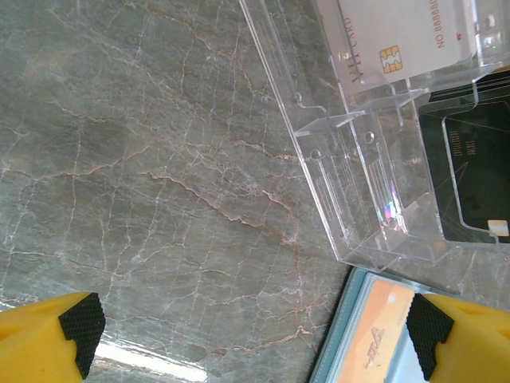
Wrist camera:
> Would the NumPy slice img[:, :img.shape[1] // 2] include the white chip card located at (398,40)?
no
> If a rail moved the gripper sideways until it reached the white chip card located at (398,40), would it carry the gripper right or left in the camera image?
right
